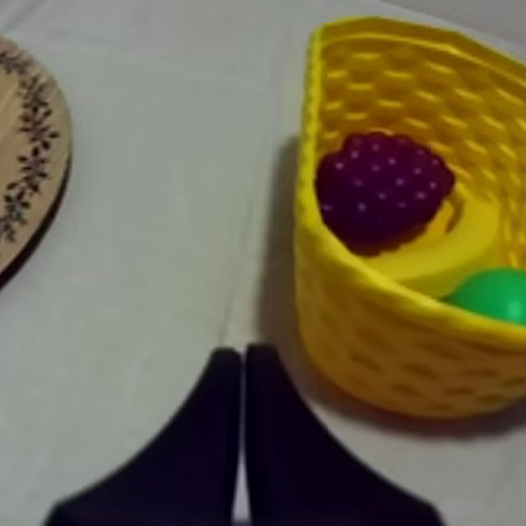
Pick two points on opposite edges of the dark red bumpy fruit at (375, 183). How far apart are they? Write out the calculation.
Real size ~ 6.8 cm
Edges: (340, 148), (420, 228)
Size in the image = sqrt((420 - 340)**2 + (228 - 148)**2) = 113 px
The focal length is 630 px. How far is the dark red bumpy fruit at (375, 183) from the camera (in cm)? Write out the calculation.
Depth = focal length * real size / size in the image = 630 * 6.8 / 113 = 37.9 cm
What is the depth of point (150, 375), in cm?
29.3
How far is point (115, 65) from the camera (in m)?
0.449
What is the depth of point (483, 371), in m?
0.244
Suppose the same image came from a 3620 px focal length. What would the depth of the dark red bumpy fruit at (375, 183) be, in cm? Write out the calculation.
Depth = focal length * real size / size in the image = 3620 * 6.8 / 113 = 217.8 cm
